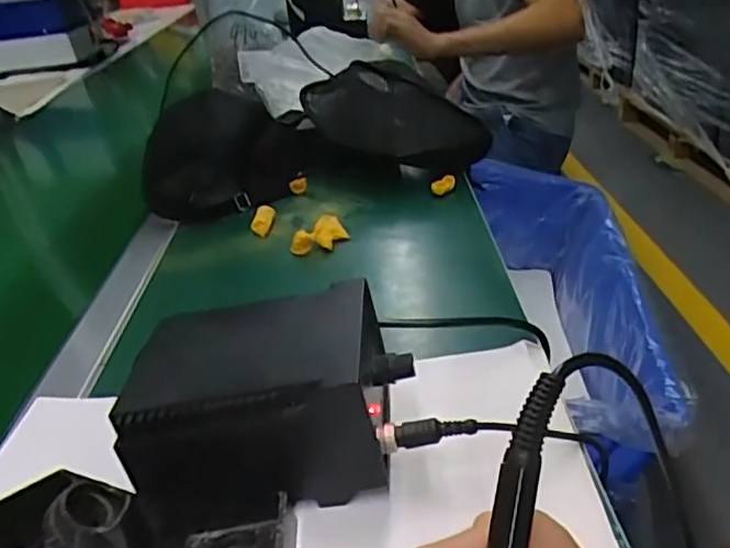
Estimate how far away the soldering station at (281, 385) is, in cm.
40.3
